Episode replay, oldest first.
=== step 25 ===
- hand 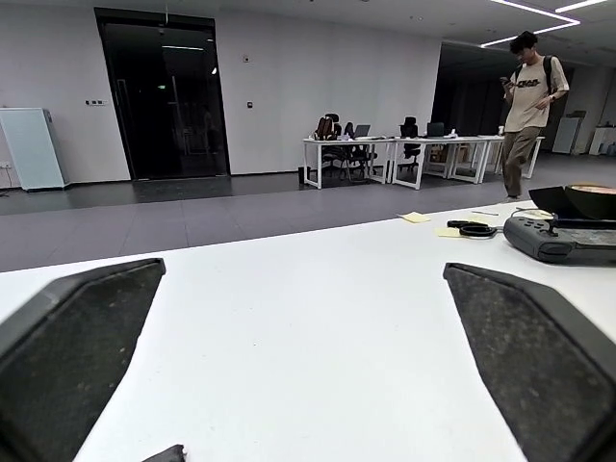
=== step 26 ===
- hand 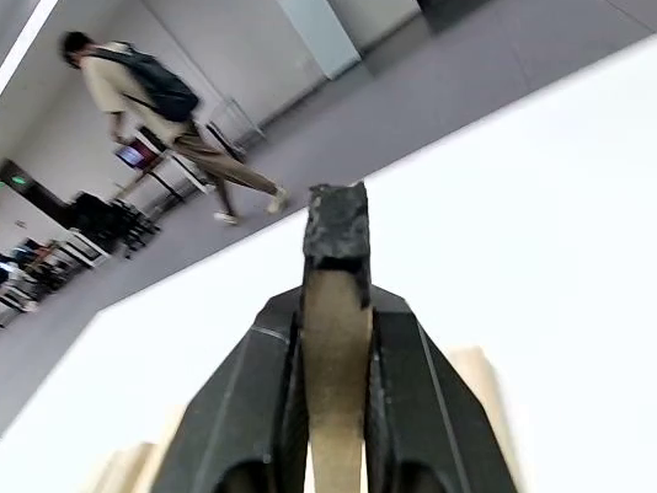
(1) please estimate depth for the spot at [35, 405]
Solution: 65.9 cm.
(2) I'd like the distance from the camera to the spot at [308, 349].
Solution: I'd say 6.9 cm.
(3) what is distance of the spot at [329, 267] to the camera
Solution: It's roughly 6.4 cm from the lens.
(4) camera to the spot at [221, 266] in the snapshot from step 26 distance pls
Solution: Roughly 56.8 cm.
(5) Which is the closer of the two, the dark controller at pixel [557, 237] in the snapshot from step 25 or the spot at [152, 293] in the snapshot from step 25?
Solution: Should be the spot at [152, 293] in the snapshot from step 25.
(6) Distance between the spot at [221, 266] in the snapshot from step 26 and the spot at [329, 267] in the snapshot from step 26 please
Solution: ~53.0 cm
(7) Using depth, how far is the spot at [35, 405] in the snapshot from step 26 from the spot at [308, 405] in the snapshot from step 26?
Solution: They're about 81.9 cm apart.
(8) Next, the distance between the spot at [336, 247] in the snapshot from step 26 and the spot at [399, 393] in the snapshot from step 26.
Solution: roughly 2.6 cm
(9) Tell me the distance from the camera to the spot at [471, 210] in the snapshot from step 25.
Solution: About 61.5 cm from the camera.
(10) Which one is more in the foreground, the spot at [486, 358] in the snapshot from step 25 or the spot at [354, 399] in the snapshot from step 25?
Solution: The spot at [486, 358] in the snapshot from step 25 is in front.
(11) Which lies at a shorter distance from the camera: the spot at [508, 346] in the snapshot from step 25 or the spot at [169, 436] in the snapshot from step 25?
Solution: The nearer one is the spot at [508, 346] in the snapshot from step 25.
